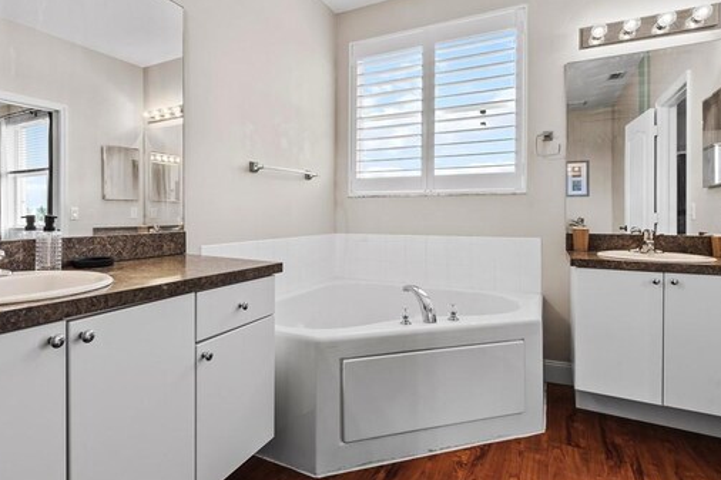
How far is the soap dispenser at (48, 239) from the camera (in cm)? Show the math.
Edges: (49, 215), (48, 270)
Real size ≈ 18.2 cm
Size in pixels = √((49 − 48)² + (270 − 215)²) = 55 px
Focal length ≈ 460 px
Depth = focal length × real size / size in pixels = 460 × 18.2 / 55 = 152.2 cm
